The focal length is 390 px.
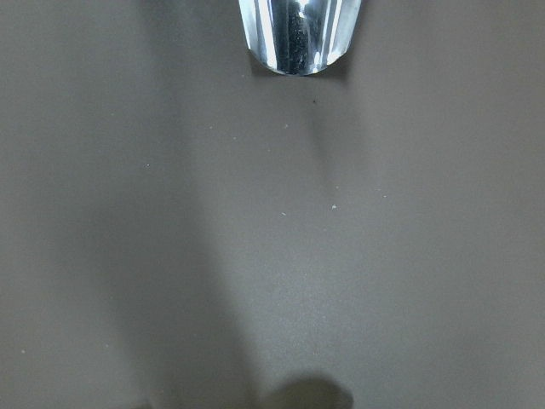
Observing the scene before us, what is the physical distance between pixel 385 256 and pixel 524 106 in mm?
153

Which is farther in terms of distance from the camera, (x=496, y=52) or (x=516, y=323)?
(x=516, y=323)

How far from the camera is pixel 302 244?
12.06 inches

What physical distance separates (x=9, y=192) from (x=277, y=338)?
0.235m

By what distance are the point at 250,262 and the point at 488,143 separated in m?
0.203

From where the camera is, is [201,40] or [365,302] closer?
[201,40]

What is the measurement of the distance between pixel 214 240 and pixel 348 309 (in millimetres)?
120

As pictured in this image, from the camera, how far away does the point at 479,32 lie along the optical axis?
28.9 centimetres

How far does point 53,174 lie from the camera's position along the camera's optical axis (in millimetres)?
297

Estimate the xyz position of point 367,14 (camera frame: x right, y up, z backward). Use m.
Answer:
(0.068, 0.137, -0.286)

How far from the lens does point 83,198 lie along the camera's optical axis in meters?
0.299

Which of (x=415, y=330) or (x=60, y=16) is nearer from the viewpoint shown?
(x=60, y=16)

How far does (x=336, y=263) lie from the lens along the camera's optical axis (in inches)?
12.15

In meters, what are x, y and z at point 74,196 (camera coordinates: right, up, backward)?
(-0.151, 0.005, -0.299)

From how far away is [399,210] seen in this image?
30.4 cm

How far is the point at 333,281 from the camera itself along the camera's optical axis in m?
0.311

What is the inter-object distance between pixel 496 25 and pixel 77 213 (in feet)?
1.125

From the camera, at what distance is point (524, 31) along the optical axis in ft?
0.948

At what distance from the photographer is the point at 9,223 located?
30.1 centimetres

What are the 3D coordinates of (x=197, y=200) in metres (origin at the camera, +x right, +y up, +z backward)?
(-0.058, 0.002, -0.301)

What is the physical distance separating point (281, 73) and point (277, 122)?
0.114 ft
